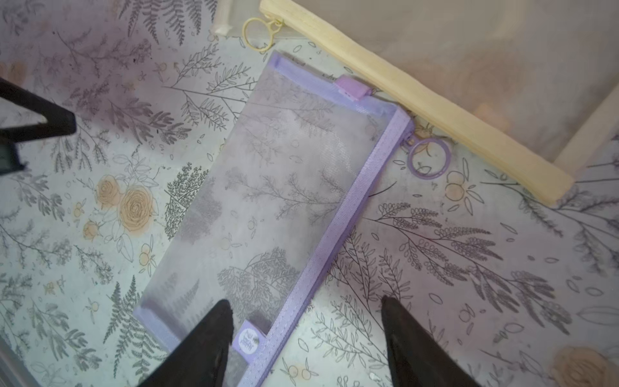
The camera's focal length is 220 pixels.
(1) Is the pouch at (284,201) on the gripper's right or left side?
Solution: Left.
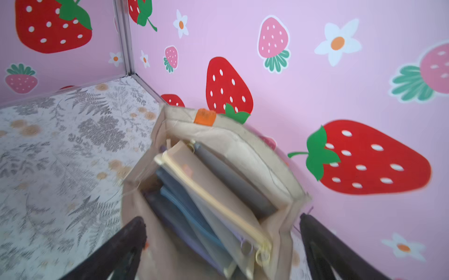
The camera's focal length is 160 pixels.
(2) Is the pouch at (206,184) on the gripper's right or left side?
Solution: Left.
